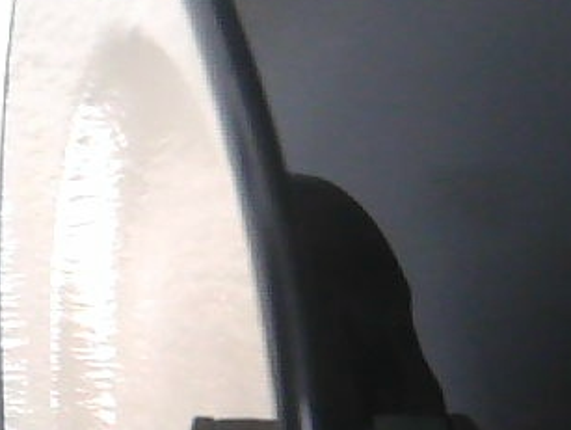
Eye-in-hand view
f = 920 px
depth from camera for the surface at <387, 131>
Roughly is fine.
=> About 310mm.
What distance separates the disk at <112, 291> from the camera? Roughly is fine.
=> About 226mm.
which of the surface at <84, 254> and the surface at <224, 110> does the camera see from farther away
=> The surface at <84, 254>.
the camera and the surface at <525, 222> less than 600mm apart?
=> Yes.
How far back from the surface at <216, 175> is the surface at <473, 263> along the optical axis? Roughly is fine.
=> About 89mm.
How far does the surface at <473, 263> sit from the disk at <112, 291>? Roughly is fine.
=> About 106mm.
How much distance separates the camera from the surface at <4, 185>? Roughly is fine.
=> About 248mm.
